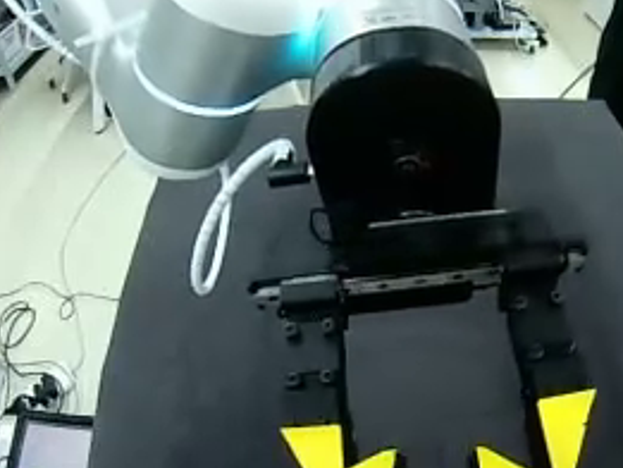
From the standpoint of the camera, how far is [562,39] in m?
2.470

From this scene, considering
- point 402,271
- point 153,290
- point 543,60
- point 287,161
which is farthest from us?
point 543,60

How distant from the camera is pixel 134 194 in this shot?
1.957 m

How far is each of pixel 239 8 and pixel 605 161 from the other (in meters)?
0.535

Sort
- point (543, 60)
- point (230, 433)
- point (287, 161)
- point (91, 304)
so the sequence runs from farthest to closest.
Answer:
point (543, 60) → point (91, 304) → point (230, 433) → point (287, 161)

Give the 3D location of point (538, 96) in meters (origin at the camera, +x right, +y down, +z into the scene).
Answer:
(0.997, -0.649, 2.078)

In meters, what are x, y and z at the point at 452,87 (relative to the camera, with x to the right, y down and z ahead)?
(0.042, -0.046, 0.148)

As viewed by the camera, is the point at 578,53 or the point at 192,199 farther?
the point at 578,53

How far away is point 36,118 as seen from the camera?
8.709ft

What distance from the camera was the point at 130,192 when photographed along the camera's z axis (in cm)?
197.7

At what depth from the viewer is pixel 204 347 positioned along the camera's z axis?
0.499 m

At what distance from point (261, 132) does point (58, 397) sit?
1103 mm

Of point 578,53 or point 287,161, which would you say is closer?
point 287,161

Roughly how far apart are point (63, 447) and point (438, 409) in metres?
0.821

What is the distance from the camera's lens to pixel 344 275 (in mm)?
191

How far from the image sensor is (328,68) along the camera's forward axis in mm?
166

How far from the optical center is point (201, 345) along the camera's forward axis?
0.501 metres

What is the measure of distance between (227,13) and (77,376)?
4.713 ft

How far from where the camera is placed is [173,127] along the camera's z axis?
33.1cm

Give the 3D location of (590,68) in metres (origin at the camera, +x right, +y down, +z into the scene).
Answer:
(1.370, -0.894, 2.207)

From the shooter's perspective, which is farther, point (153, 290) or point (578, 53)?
point (578, 53)

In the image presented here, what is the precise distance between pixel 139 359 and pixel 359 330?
0.771 feet

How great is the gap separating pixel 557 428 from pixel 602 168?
0.562 metres
